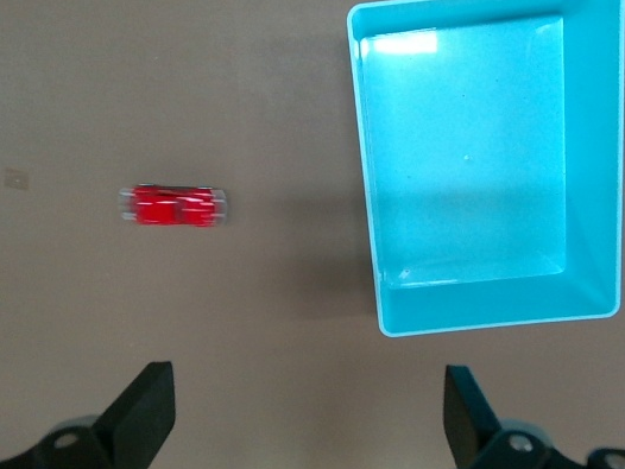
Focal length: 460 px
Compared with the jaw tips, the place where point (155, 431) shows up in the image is lower.
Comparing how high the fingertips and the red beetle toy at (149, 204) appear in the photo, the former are lower.
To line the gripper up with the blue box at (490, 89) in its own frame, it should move 176 mm to the right and 152 mm up.
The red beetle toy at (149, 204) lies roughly 430 mm from the fingertips.
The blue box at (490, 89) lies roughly 430 mm from the fingertips.
